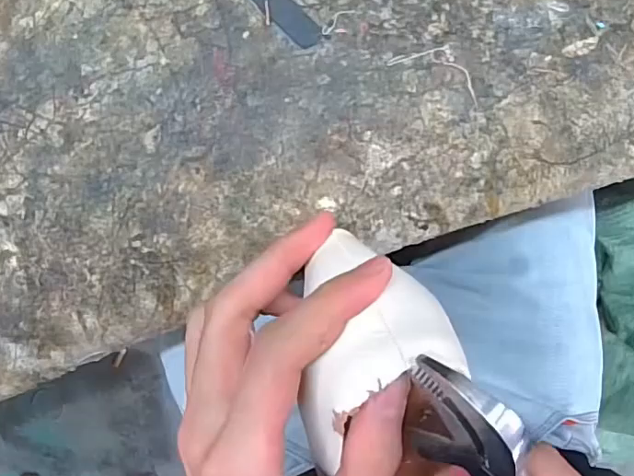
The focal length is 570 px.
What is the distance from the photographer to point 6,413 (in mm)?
983

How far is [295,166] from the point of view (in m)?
0.236

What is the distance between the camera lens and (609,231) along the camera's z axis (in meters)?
0.701

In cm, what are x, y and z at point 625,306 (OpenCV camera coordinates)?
(45.0, 8.7, 74.2)

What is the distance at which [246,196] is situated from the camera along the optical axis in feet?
0.778

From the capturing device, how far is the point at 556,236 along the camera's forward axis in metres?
0.421

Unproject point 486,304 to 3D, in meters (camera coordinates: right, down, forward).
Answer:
(0.132, 0.050, 0.429)

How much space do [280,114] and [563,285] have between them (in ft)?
0.952

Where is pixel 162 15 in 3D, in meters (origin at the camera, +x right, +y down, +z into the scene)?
(-0.065, -0.095, 0.221)

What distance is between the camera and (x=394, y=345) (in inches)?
7.10

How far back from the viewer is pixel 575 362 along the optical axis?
420 millimetres

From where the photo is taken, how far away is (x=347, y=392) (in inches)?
7.14

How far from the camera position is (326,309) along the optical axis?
177 millimetres
